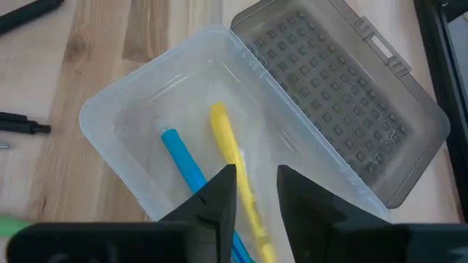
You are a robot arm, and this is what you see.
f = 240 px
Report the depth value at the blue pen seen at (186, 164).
Depth: 17.9cm.
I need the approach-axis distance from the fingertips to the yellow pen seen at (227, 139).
Roughly 8.7cm ahead of the tips.
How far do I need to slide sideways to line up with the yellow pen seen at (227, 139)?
Approximately 1.7cm left.
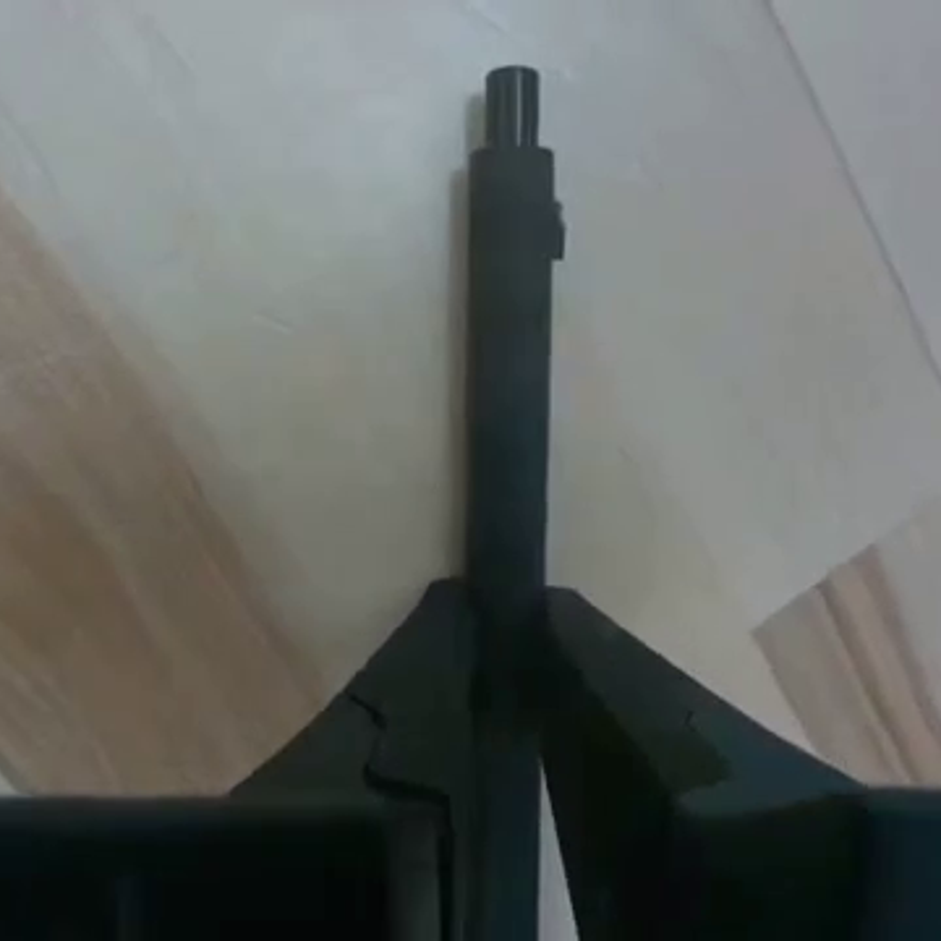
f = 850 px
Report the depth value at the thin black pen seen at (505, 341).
Depth: 8.3cm.
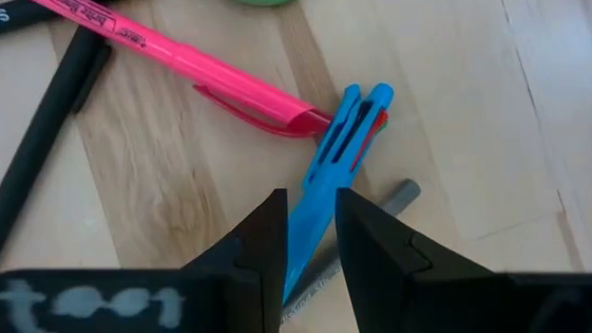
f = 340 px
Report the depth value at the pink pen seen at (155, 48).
Depth: 12.5cm.
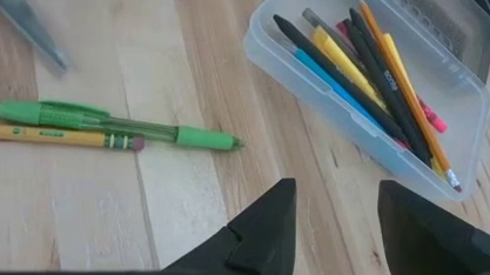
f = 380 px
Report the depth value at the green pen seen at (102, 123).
Depth: 21.0cm.
